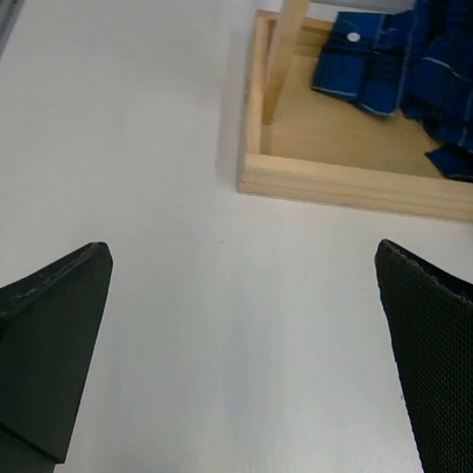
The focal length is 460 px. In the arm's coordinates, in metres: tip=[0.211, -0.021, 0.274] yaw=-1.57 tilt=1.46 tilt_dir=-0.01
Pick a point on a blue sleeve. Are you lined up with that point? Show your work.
Blue sleeve: pixel (368, 59)
Where the gripper would land if lowered straight down: (196, 397)
Offset right in the picture ≈ 0.175 m
Offset up in the picture ≈ 0.359 m
Picture right, in the arm's axes = (cos(yaw), sin(yaw)) = (cos(-1.57), sin(-1.57)) = (0.001, -1.000)
Picture up, in the arm's axes = (-sin(yaw), cos(yaw)) = (1.000, 0.001)
Move = offset right · picture right + offset up · picture up = 0.175 · (0.001, -1.000) + 0.359 · (1.000, 0.001) = (0.359, -0.175) m
Goal = tip + move = (0.211, -0.021) + (0.359, -0.175) = (0.570, -0.196) m
Length of the move = √(0.359² + (-0.175)²) = 0.399 m
Lined up (within 0.02 m)? 0.399 ≥ 0.02, so no
